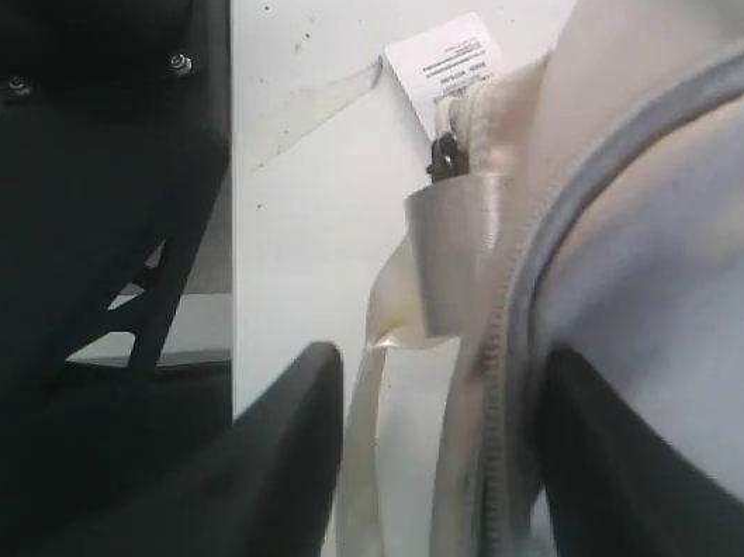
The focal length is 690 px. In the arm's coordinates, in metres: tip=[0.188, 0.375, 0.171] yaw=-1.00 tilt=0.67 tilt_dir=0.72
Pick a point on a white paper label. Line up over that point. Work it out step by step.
White paper label: at (445, 65)
Where the gripper would land: (482, 420)
Offset right in the image: about -0.016 m
Offset up in the image: about 0.153 m
Image right, in the arm's axes = (cos(yaw), sin(yaw)) = (cos(-1.00), sin(-1.00)) = (0.540, -0.841)
Image up, in the arm's axes = (-sin(yaw), cos(yaw)) = (0.841, 0.540)
Move = offset right * image right + offset up * image up = -0.016 * (0.540, -0.841) + 0.153 * (0.841, 0.540) = (0.120, 0.096) m
Target = tip + move = (0.188, 0.375) + (0.120, 0.096) = (0.308, 0.471) m
Distance to move = sqrt(0.120^2 + 0.096^2) = 0.154 m
Lined up to begin with (within 0.02 m)? 0.154 >= 0.02, so no
